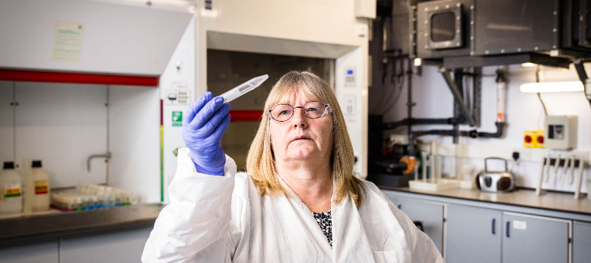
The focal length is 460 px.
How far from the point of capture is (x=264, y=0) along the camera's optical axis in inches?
119

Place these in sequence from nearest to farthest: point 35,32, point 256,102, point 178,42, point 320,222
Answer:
point 320,222
point 35,32
point 178,42
point 256,102

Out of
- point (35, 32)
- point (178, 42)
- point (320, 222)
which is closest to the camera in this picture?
point (320, 222)

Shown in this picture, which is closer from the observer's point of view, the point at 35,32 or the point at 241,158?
the point at 35,32

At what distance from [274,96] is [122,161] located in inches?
78.8

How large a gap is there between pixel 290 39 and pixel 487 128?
6.17ft

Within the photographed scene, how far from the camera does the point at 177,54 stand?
2787mm

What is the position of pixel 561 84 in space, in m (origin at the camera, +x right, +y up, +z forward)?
(1.89, 0.33, 3.30)

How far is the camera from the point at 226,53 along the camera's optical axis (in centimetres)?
317

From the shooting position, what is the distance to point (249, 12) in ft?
9.75

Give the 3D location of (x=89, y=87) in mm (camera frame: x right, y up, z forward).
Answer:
(-1352, 291, 3045)

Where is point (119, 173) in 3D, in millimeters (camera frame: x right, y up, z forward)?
(-1175, -278, 3090)

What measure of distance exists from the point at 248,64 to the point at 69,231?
1.60 meters

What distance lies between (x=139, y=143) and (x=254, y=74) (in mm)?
934

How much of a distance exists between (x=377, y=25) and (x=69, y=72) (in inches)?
117

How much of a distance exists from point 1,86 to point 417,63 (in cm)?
271

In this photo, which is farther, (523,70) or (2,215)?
(523,70)

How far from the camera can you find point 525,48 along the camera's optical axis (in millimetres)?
2840

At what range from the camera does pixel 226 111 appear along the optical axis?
1024 millimetres

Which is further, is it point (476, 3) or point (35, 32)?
point (476, 3)

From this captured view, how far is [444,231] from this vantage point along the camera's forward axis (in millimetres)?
3299

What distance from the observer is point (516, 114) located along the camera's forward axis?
146 inches

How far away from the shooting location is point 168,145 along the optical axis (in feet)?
9.27
